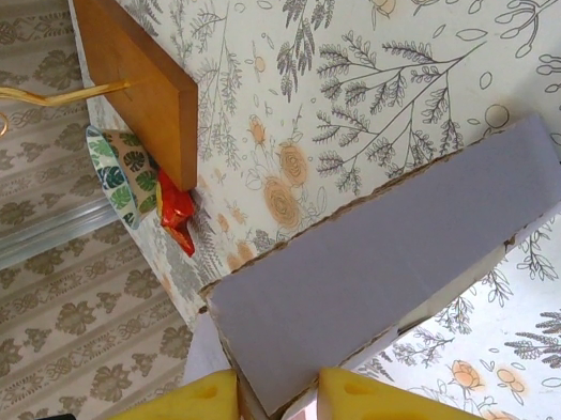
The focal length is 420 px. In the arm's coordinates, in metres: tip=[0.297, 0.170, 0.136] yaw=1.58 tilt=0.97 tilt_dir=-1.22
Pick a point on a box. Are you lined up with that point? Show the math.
Box: pixel (381, 253)
Spot straight below the gripper: (351, 341)
Offset right in the image ≈ -0.007 m (measured in the arm's xy plane; from this camera angle, the point appears right of the landing spot)
Offset up in the image ≈ 0.016 m
Image right, in the arm's axes = (cos(yaw), sin(yaw)) = (cos(1.58), sin(1.58)) = (-0.009, 1.000)
Image up, in the arm's axes = (-sin(yaw), cos(yaw)) = (-1.000, -0.009)
Move = offset right × image right + offset up × image up = -0.007 × (-0.009, 1.000) + 0.016 × (-1.000, -0.009) = (-0.016, -0.007) m
Goal = tip + move = (0.297, 0.170) + (-0.016, -0.007) = (0.281, 0.163) m
Length of the move = √((-0.016)² + (-0.007)²) = 0.017 m
Lined up (within 0.02 m)? 0.017 < 0.02, so yes
